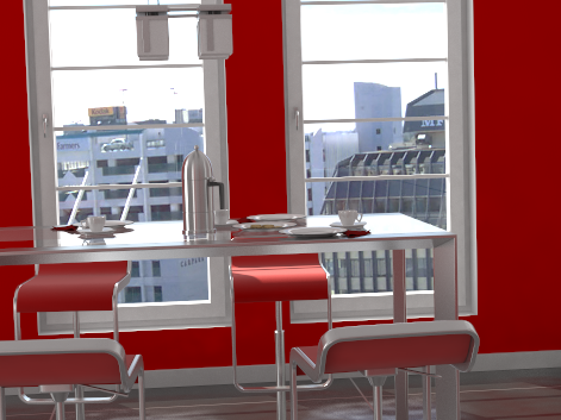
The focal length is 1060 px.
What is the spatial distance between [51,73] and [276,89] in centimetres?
116

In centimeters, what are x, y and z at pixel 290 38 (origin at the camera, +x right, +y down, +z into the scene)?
(5, -90, 552)

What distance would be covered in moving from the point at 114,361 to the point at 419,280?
133 inches

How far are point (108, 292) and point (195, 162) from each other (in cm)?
90

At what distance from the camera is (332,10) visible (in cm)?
555

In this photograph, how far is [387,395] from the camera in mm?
5196

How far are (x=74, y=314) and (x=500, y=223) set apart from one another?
243 centimetres

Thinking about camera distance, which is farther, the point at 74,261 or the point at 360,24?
the point at 360,24

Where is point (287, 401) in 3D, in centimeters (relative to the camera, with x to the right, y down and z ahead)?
(3, 93, 513)

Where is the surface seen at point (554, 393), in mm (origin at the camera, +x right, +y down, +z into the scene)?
(1330, 891, 5164)

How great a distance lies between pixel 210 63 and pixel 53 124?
870mm

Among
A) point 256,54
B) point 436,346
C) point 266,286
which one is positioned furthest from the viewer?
point 256,54

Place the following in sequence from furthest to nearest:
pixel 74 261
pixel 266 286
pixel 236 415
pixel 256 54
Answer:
pixel 256 54
pixel 236 415
pixel 266 286
pixel 74 261

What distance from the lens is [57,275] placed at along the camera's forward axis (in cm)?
440

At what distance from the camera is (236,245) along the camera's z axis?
10.3 feet

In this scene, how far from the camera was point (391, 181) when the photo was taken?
566 cm

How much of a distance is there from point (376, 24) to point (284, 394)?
2165 mm

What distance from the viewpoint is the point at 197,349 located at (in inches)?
216

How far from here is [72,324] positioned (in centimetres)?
554

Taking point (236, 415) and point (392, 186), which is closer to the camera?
point (236, 415)

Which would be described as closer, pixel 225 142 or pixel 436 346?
pixel 436 346

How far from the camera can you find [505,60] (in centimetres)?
554

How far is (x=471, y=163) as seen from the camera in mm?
5646
